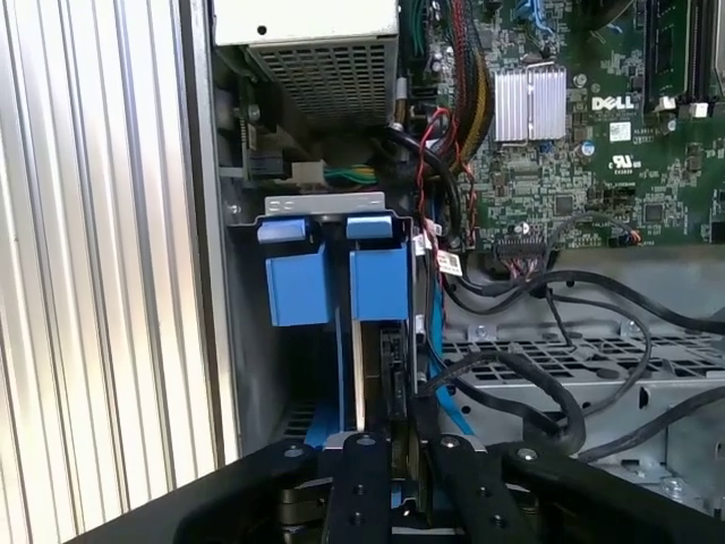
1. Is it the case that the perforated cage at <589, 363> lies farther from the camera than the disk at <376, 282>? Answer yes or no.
yes
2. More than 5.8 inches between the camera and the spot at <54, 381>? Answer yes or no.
yes
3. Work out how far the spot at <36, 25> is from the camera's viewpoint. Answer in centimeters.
31.8
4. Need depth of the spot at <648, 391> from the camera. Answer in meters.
0.223
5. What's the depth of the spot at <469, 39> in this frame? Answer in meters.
0.216
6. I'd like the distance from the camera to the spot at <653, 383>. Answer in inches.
8.8
